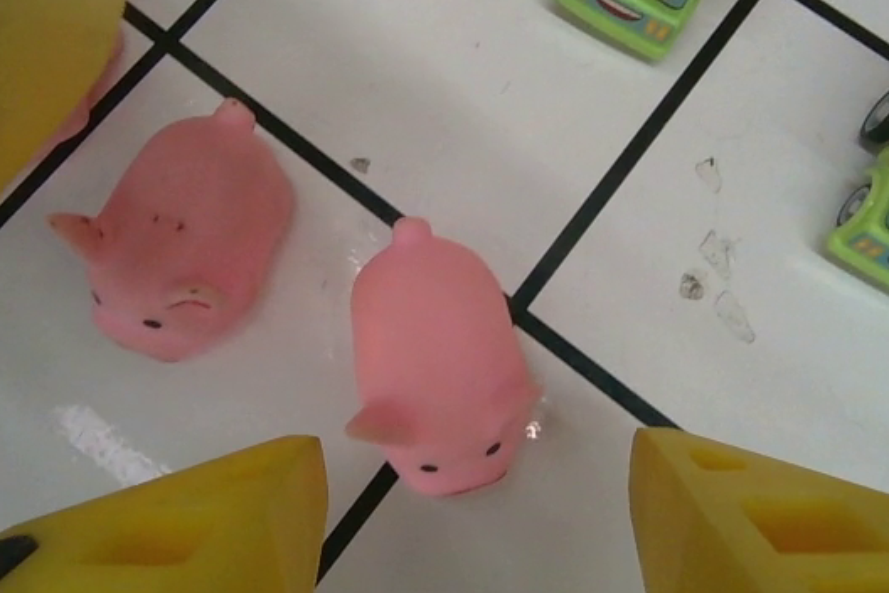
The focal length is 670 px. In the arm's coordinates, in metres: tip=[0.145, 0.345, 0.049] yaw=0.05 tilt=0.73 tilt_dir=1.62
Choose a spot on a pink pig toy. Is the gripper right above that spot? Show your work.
Pink pig toy: at (182, 241)
Spot straight below the gripper: (475, 458)
Error right in the image ≈ -0.051 m
Error up in the image ≈ 0.037 m
Image right, in the arm's axes = (cos(yaw), sin(yaw)) = (cos(0.05), sin(0.05)) = (0.999, 0.050)
Image up, in the arm's axes = (-sin(yaw), cos(yaw)) = (-0.050, 0.999)
Move = error right × image right + error up × image up = -0.051 × (0.999, 0.050) + 0.037 × (-0.050, 0.999) = (-0.053, 0.034) m
Target = tip + move = (0.145, 0.345) + (-0.053, 0.034) = (0.092, 0.379) m
Distance to move = √((-0.053)² + 0.034²) = 0.063 m
Lined up (within 0.02 m)? 0.063 ≥ 0.02, so no
